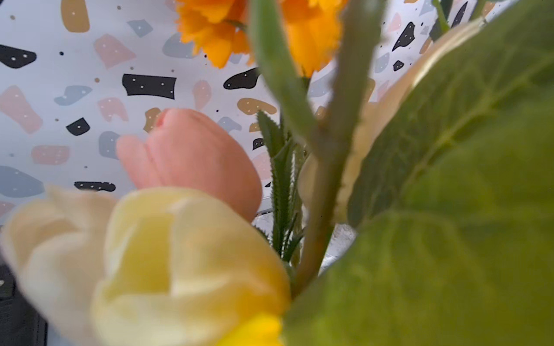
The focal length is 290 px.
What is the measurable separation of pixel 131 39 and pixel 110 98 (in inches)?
2.27

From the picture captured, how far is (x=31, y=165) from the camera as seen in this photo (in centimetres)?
27.5

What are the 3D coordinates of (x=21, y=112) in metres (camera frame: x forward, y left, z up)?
(0.242, 0.217, 0.048)

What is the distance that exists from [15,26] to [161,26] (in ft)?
0.341

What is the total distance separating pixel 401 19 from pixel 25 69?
448 millimetres

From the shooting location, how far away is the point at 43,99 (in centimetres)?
24.6

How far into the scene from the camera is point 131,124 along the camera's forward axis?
0.307 meters

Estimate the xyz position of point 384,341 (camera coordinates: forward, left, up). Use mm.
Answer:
(47, -17, -26)

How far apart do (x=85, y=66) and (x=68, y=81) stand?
19mm

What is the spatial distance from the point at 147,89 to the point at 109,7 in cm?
7.6

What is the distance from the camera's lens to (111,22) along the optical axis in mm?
240

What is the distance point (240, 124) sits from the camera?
39.5 cm

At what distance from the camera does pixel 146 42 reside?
265 millimetres

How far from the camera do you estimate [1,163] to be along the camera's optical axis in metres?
0.258

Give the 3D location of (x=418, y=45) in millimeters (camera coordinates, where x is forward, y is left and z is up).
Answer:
(483, -231, 195)

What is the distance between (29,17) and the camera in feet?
0.685

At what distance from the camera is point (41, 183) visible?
291 millimetres
